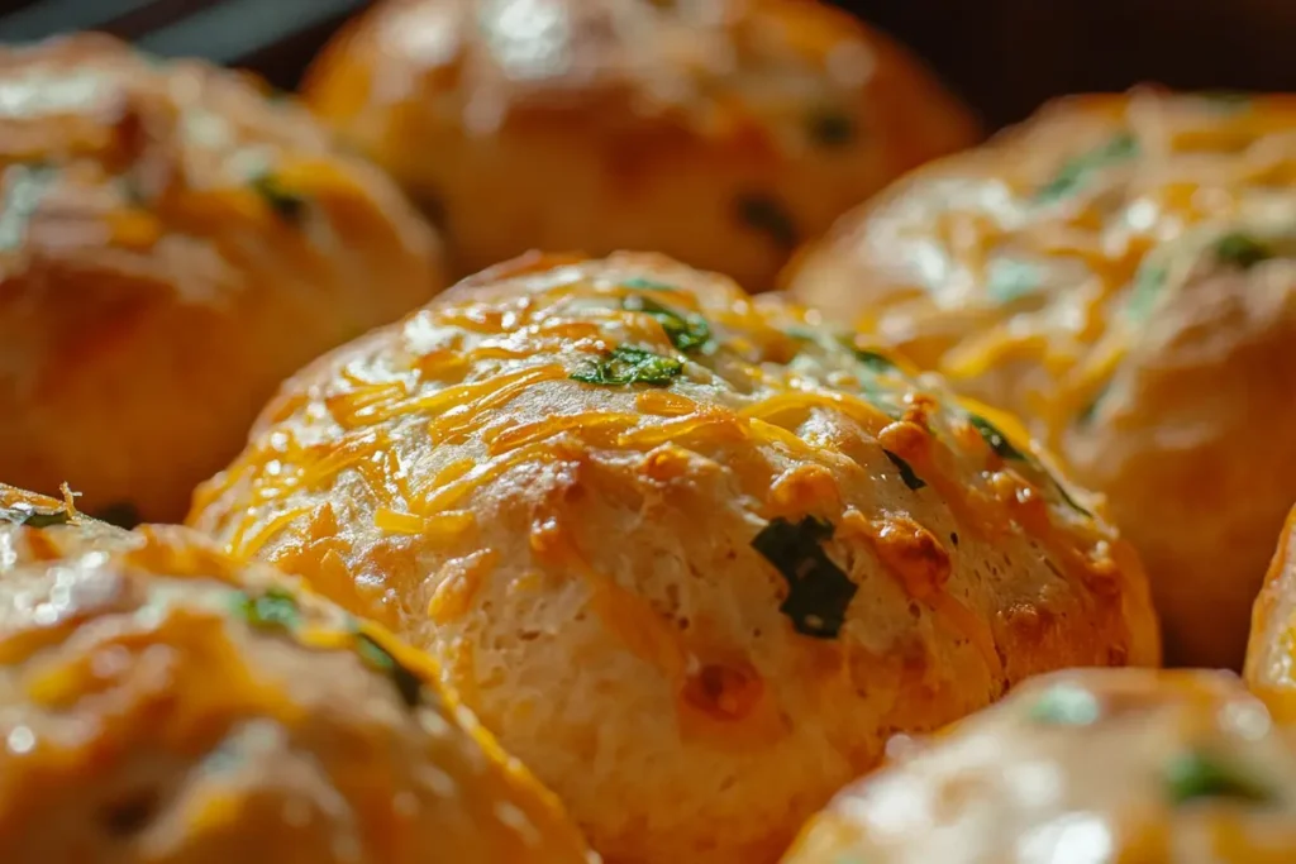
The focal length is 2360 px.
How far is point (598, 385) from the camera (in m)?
0.188
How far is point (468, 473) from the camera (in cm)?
18.1
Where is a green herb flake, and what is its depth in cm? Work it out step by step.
Position in the image: (808, 574)
Opposite edges: (781, 518), (834, 638)
Apparent span = √((834 - 781)² + (638 - 518)²) = 131 px
Actual span ≈ 1.0 cm
Distance from the camera = focal length · actual span / apparent span = 2360 · 1.0 / 131 = 18.0 cm
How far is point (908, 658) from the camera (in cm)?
17.9
